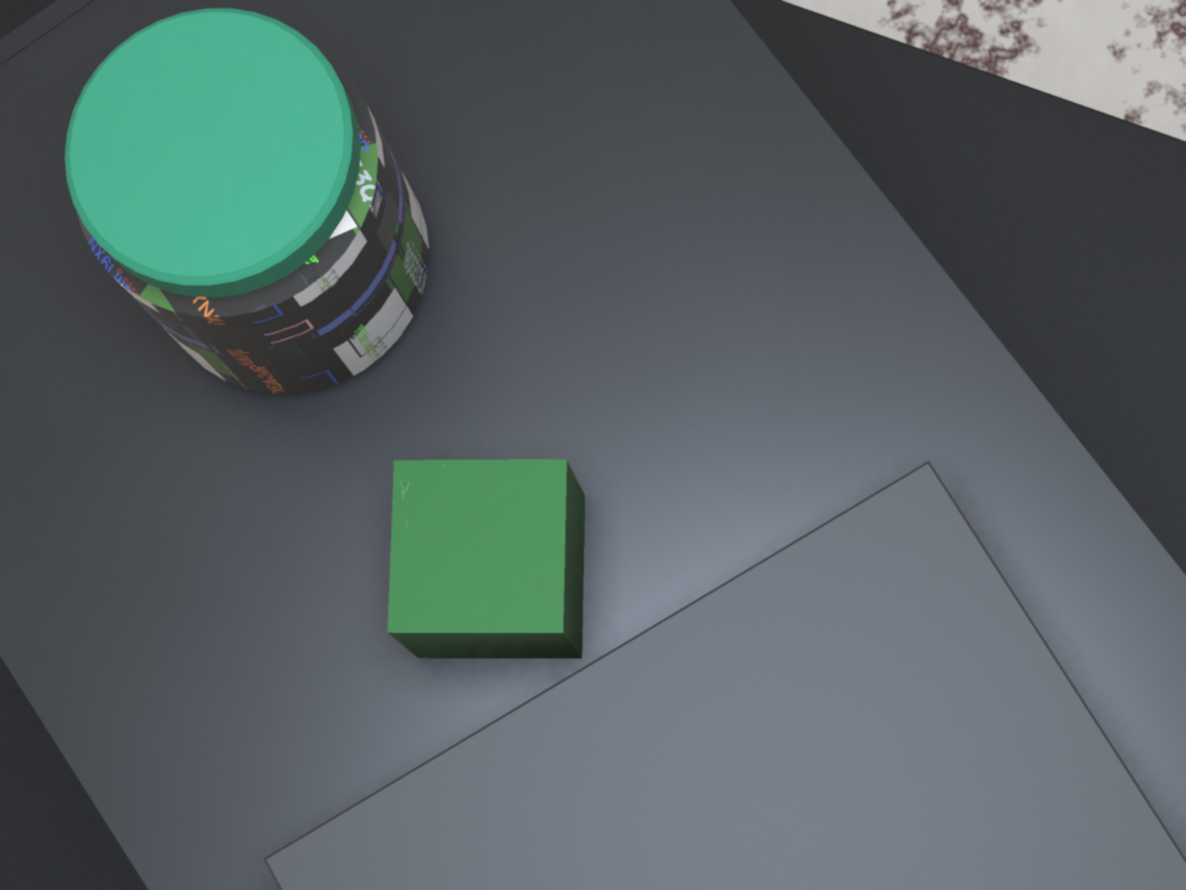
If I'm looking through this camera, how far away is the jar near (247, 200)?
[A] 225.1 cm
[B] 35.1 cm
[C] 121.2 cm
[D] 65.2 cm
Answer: [D] 65.2 cm
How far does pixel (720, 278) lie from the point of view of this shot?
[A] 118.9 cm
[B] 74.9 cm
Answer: [B] 74.9 cm
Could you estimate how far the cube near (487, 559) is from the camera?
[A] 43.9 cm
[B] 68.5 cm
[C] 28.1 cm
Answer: [B] 68.5 cm
